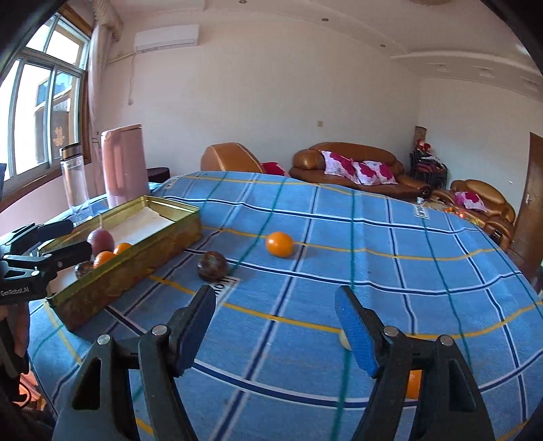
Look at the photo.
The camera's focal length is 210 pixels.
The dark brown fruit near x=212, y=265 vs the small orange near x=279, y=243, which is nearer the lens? The dark brown fruit.
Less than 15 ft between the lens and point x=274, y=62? Yes.
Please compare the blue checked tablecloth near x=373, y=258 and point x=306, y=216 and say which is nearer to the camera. The blue checked tablecloth near x=373, y=258.
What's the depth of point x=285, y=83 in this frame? Around 7.2 ft.
